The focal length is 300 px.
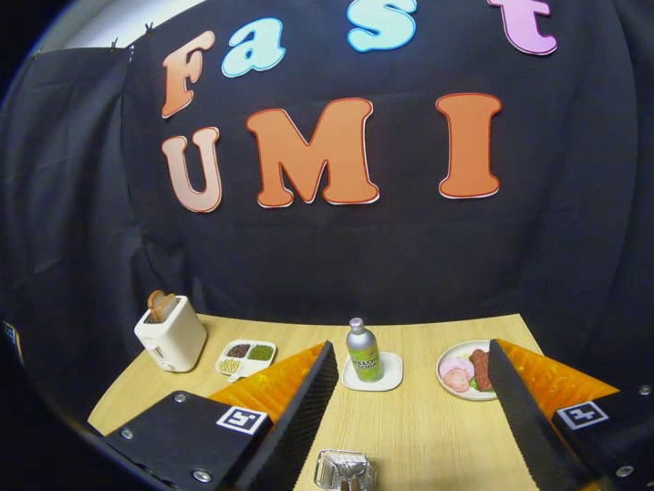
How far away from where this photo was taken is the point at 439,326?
2.385 feet

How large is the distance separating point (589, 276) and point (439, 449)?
28.64 inches

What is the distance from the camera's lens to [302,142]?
72.7 cm

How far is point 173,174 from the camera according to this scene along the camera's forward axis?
90.5cm

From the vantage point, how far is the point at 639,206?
0.488 metres

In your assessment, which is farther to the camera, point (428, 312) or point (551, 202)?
point (428, 312)

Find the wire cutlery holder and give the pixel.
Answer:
(346,471)

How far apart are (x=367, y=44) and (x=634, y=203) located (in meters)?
0.915

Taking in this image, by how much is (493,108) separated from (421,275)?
54.4cm

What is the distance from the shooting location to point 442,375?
53.3 cm

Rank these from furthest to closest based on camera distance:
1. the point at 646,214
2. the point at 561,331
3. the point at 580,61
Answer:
the point at 561,331 → the point at 646,214 → the point at 580,61

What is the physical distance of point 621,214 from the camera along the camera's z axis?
53.2cm

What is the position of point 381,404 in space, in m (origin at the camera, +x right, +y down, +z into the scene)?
(0.084, 0.370, 0.519)

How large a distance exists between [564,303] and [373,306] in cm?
61.1

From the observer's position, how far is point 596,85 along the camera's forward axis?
42.1 centimetres

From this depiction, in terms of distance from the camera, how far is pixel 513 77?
1.652 ft

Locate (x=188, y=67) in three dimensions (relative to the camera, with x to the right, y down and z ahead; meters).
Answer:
(-0.516, -0.627, 0.731)
